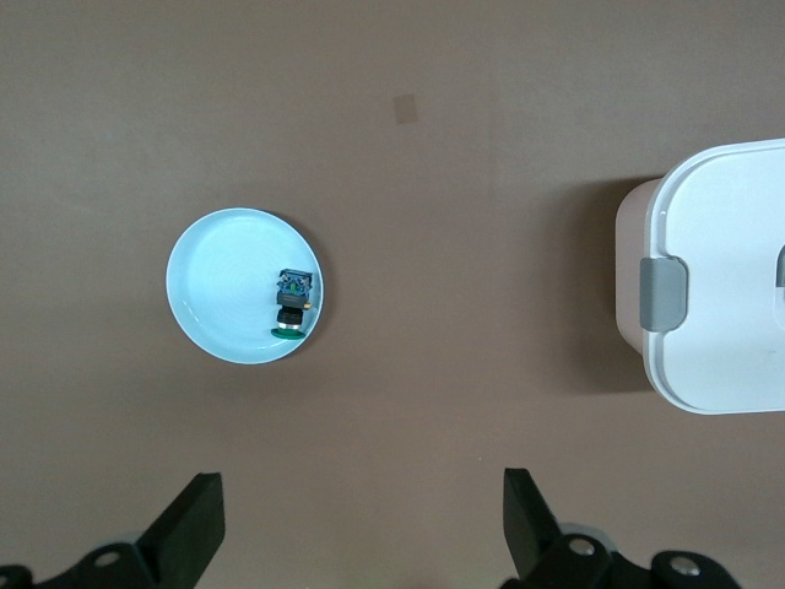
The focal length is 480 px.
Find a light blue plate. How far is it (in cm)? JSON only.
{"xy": [216, 302], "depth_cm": 57.8}
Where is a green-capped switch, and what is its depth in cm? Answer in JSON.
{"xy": [291, 302], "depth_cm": 54.0}
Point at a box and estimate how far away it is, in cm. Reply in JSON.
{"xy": [710, 295], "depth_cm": 40.2}
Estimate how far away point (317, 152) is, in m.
0.540
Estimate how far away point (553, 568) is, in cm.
9.6
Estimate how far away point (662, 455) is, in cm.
60.0
